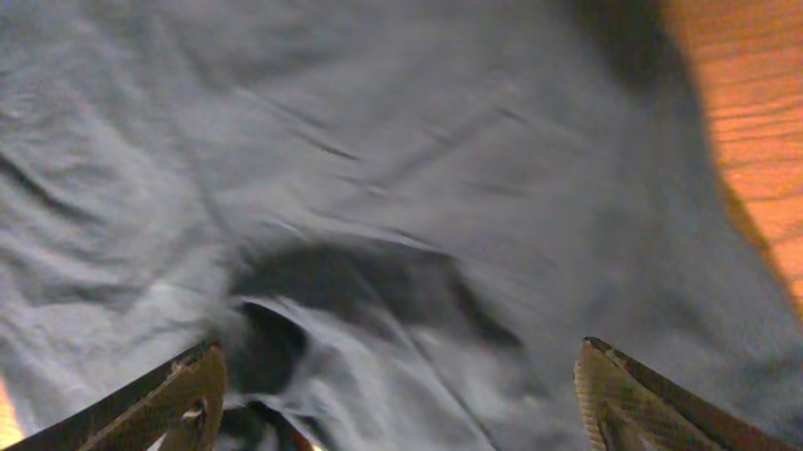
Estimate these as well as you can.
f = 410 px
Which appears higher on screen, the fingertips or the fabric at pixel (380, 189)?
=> In the photo, the fabric at pixel (380, 189) appears higher than the fingertips.
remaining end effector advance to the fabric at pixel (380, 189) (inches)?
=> Estimated 6.1 in.
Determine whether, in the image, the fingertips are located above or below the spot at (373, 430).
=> The fingertips appear above the spot at (373, 430) in the image.
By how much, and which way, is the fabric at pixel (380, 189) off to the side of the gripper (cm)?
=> Just about 1.1 cm left.
